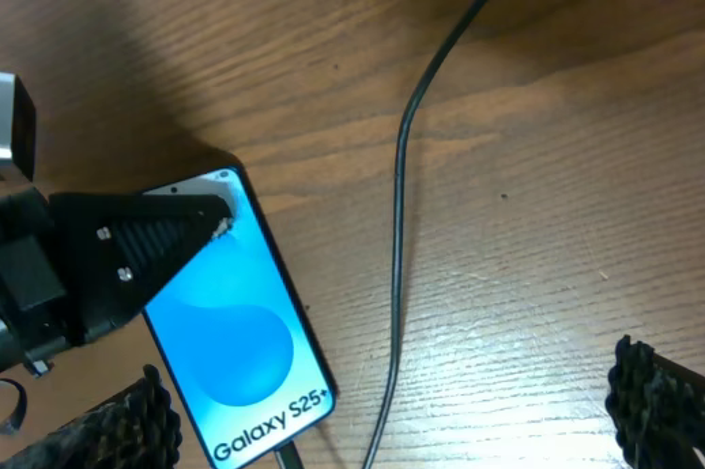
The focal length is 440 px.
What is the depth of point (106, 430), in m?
0.08
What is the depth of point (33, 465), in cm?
6.3
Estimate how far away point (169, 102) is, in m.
0.27
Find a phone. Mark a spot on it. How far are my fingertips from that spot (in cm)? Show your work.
Where the fingertips would meet: pixel (376, 404), depth ~ 9.5 cm
Phone: pixel (225, 314), depth ~ 25.7 cm
Forward = object depth - fingertip depth = 25.7 - 9.5 = 16.2 cm
Right of the fingertips ~ -8.8 cm
Down from the fingertips ~ 0.7 cm
Total distance = sqrt(forward**2 + right**2 + down**2) = sqrt(16.2**2 + (-8.8)**2 + 0.7**2) = 18.4 cm
